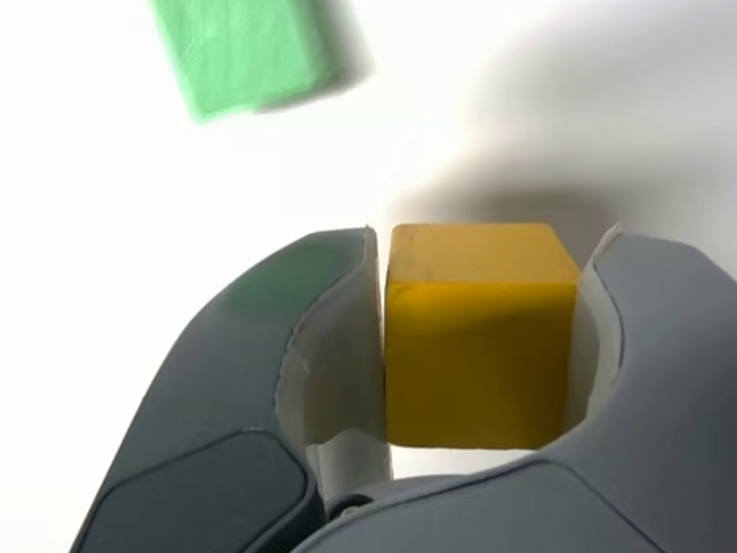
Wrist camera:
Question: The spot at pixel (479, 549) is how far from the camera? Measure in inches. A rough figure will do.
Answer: Relative to the camera, the spot at pixel (479, 549) sits at a depth of 2in.

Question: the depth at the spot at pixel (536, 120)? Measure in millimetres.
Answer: Seen from the camera, the spot at pixel (536, 120) lies at a depth of 206mm.

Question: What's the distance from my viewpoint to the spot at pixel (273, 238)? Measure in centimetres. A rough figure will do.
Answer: The camera sees the spot at pixel (273, 238) at a depth of 23cm.

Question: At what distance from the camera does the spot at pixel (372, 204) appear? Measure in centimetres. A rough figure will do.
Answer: Along the camera's viewing axis, the spot at pixel (372, 204) is 22cm out.

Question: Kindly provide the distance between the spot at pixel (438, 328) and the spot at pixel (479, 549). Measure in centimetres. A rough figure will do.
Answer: A string stretched from the spot at pixel (438, 328) to the spot at pixel (479, 549) would measure 6cm.

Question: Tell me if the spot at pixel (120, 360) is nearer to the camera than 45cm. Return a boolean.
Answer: true

